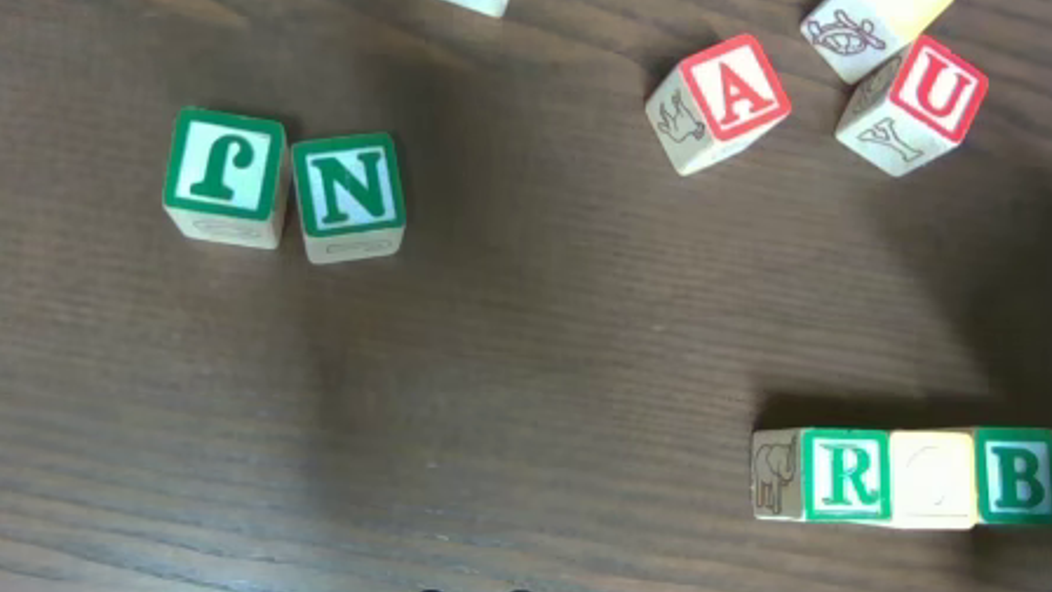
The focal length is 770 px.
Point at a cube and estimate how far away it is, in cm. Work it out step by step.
Location: (351, 198)
Opposite edges: (298, 205), (403, 190)
Apparent size = sqrt((403 - 298)^2 + (205 - 190)^2) = 106 px
Physical size ≈ 3.0 cm
Depth = focal length * physical size / apparent size = 770 * 3.0 / 106 = 21.8 cm
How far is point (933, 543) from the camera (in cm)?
26.5
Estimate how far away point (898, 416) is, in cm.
26.8
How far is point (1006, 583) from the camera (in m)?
0.267
